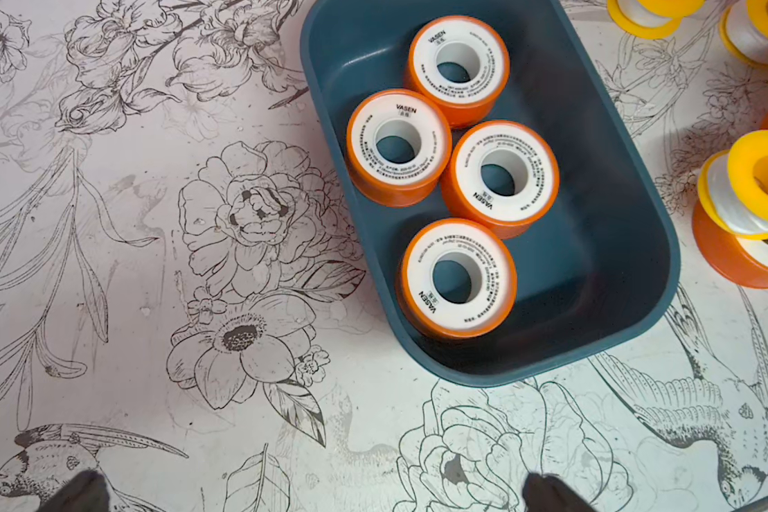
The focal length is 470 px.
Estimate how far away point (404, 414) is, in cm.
29.4
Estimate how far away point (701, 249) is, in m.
0.315
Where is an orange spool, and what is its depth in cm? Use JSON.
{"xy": [460, 41], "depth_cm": 33.3}
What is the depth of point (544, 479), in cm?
9.6
